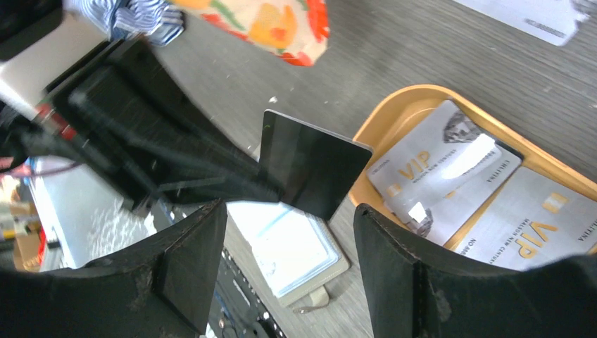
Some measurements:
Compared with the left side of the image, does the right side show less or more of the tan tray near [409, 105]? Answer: More.
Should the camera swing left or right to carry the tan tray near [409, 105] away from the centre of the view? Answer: Left.
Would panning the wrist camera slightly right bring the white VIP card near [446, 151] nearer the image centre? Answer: Yes.
